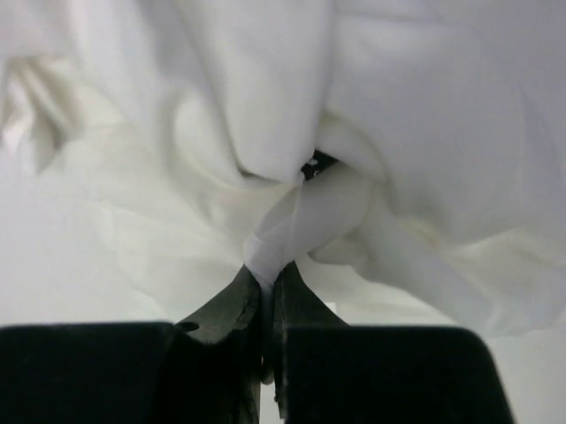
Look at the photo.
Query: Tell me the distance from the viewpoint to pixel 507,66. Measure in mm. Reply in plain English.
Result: In camera coordinates, pixel 507,66 has a depth of 156 millimetres.
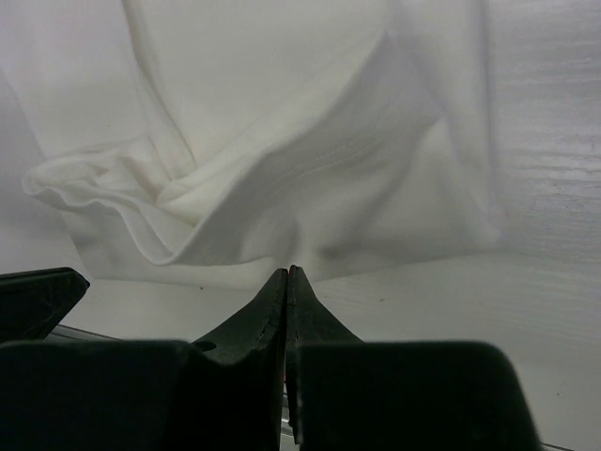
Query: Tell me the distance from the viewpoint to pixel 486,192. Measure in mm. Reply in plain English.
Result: In camera coordinates, pixel 486,192 has a depth of 147 millimetres.
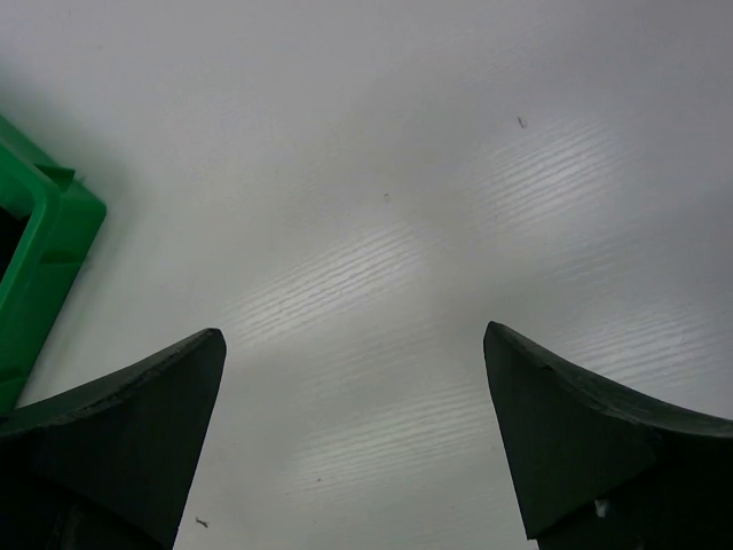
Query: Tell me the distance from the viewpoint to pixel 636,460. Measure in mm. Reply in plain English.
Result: In camera coordinates, pixel 636,460 has a depth of 65 millimetres.
